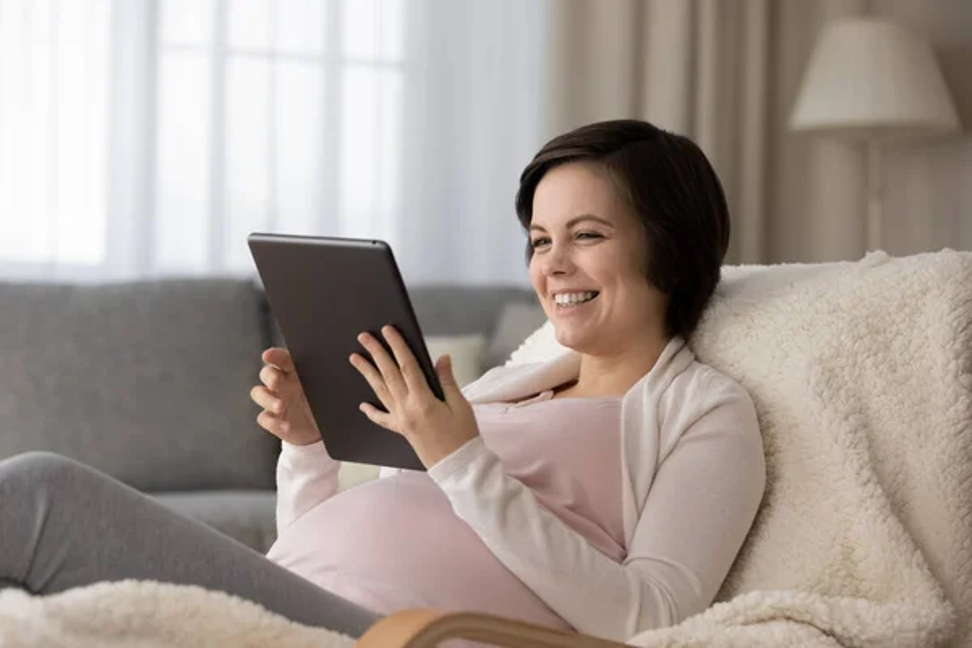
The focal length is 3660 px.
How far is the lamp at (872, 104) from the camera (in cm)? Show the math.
Edges: (844, 16), (875, 250)
Actual size ≈ 39.8 cm
Size in the image = √((875 - 844)² + (250 - 16)²) = 236 px
Distance from the camera = focal length · actual size / size in the image = 3660 · 39.8 / 236 = 617.2 cm
